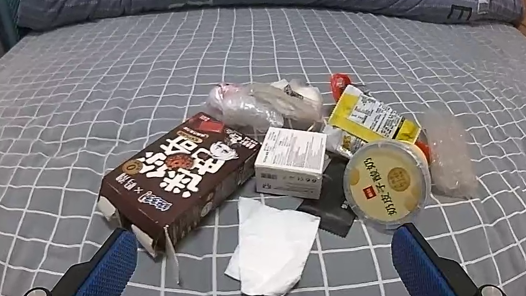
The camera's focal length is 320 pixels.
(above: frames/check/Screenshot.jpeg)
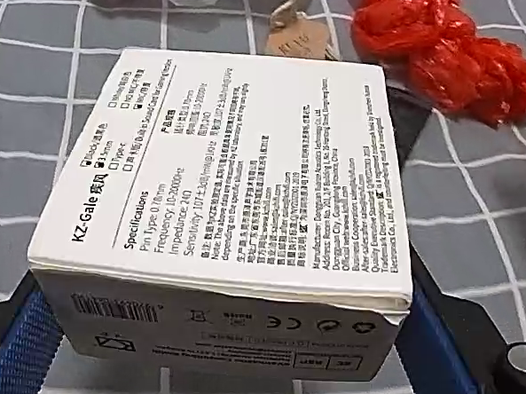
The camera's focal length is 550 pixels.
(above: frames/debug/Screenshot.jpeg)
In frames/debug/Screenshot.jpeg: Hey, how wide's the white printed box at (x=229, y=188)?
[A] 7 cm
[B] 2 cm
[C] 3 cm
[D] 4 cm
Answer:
[A]
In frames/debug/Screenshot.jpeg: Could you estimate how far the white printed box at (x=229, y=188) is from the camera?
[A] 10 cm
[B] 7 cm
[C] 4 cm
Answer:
[A]
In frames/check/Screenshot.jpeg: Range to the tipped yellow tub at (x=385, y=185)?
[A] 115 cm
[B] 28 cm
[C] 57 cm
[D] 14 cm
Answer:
[B]
